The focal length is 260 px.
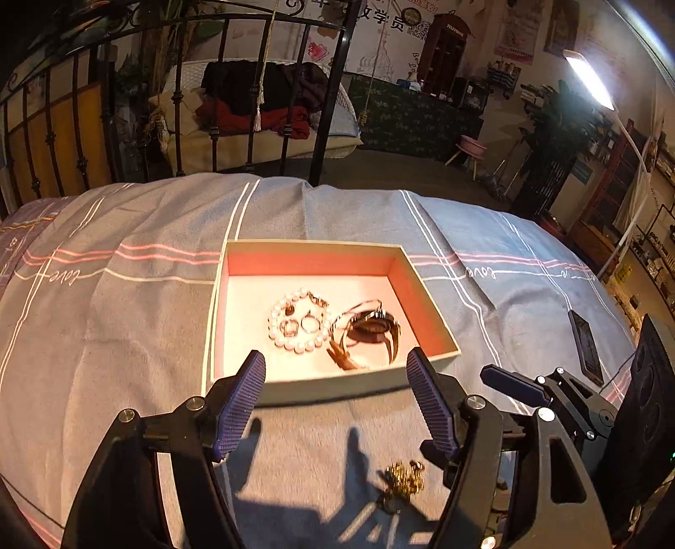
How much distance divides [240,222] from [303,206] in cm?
10.1

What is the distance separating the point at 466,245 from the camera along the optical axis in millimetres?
411

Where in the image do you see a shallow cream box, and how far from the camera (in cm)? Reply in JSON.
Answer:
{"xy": [329, 387], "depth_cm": 17.8}

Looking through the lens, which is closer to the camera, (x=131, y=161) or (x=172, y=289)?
(x=172, y=289)

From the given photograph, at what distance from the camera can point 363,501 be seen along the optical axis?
0.140m

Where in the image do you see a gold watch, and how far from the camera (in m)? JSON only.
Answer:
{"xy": [371, 328], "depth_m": 0.242}

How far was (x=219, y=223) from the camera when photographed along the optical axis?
317 millimetres

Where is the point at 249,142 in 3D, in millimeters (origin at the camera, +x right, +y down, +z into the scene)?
(-265, -427, 666)

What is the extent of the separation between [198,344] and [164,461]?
0.110 meters

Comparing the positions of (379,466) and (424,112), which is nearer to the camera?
(379,466)

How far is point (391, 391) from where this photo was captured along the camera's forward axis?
21.4cm

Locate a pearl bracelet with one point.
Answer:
(276, 327)

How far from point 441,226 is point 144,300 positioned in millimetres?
457

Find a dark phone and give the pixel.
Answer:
[584,344]

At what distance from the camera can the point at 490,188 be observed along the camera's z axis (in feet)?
7.770

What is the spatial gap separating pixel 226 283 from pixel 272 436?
0.153m

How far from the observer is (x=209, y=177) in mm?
382

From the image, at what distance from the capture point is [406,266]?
28.4cm

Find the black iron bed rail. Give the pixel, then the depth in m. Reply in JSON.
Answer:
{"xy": [321, 127], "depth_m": 0.723}

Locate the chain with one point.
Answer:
(403, 479)

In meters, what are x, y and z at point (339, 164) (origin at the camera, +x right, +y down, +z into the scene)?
(0.016, -0.915, 1.830)

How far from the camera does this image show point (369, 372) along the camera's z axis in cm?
17.4

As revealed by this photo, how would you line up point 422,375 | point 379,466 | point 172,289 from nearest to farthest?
1. point 422,375
2. point 379,466
3. point 172,289
